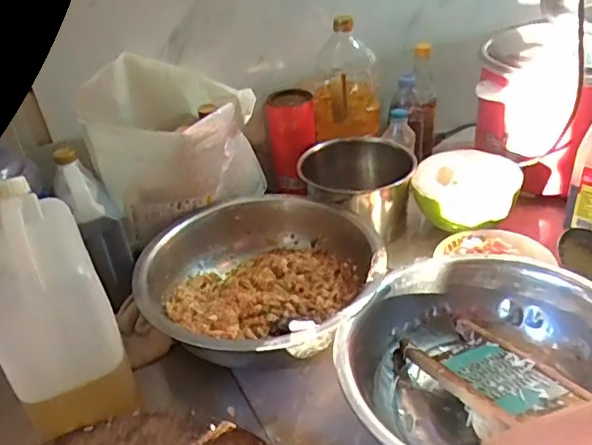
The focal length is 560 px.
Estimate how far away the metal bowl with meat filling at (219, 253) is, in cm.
81.4
